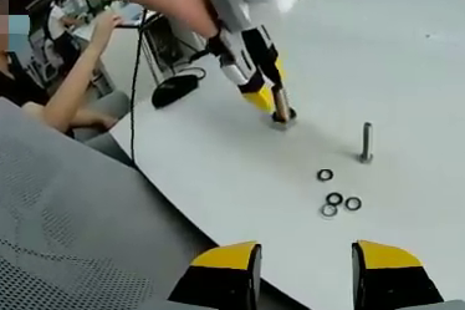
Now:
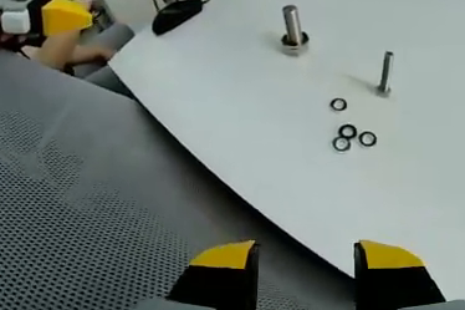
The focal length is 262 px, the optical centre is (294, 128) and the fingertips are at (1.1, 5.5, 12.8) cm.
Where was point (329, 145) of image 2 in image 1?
[317, 212]
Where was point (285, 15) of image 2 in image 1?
[274, 94]
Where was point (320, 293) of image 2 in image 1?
out of view
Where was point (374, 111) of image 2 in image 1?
[359, 178]
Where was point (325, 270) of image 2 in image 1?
out of view
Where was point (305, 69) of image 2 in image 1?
[293, 142]
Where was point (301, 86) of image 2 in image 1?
[290, 159]
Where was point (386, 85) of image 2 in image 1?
[367, 153]
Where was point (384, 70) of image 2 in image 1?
[365, 139]
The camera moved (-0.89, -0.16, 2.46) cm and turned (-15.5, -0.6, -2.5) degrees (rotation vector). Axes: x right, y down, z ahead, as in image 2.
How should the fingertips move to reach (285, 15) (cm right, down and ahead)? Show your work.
Match in image 1: (274, 94)
Lens distortion: small
With the camera's turn undone = (274, 94) rotated by (15.5, 0.6, 2.5) degrees = (279, 17)
Disparity in x = 279 - 285 = -6 px, too small to triangulate
Estimated depth: about 29.7 cm
Right of the camera: about -1.1 cm
Down from the camera: about -13.7 cm
From the fingertips = (right, down, depth) - fingertips = (-1.1, -13.7, 29.7) - (1.1, 5.5, 12.8) = (-2.2, -19.2, 16.9) cm
Between the fingers? no
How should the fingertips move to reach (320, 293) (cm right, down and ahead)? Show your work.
Match in image 1: out of view, so can't triangulate
Estimated depth: about 19.4 cm
Right of the camera: about 2.2 cm
Down from the camera: about 14.2 cm
From the fingertips = (right, down, depth) - fingertips = (2.2, 14.2, 19.4) - (1.1, 5.5, 12.8) = (1.1, 8.7, 6.6) cm
Between the fingers? no
